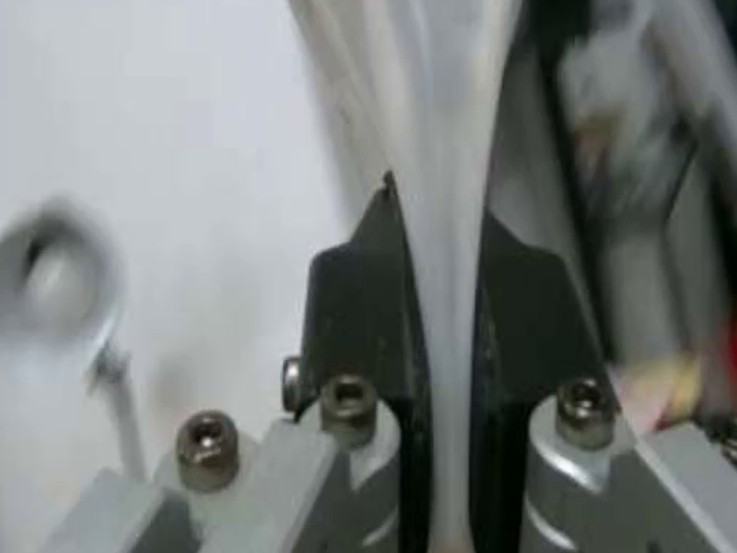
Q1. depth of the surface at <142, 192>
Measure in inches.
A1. The depth is 37.6 in.

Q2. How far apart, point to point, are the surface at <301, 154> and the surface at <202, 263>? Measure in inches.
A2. Approximately 7.4 in.

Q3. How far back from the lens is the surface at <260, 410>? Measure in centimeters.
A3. 97.7 cm or so.

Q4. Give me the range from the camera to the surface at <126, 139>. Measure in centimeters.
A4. Its depth is about 94.6 cm.

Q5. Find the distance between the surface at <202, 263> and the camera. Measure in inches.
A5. Somewhere near 37.3 in.

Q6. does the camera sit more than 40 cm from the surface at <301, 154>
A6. Yes

